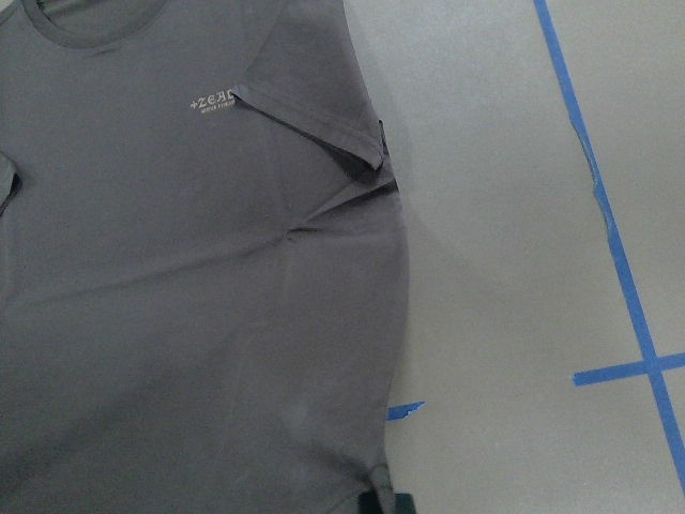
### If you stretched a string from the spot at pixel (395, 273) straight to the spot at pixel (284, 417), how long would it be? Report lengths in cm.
14.3

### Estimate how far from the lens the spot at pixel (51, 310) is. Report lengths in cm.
44.0

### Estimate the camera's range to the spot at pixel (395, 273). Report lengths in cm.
40.9

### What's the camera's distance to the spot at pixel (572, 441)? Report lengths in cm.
37.2

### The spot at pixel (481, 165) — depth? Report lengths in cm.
42.6

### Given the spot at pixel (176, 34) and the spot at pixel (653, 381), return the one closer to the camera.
spot at pixel (653, 381)

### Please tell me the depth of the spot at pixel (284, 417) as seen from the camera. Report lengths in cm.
37.5

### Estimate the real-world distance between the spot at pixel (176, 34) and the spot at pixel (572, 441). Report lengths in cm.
50.7

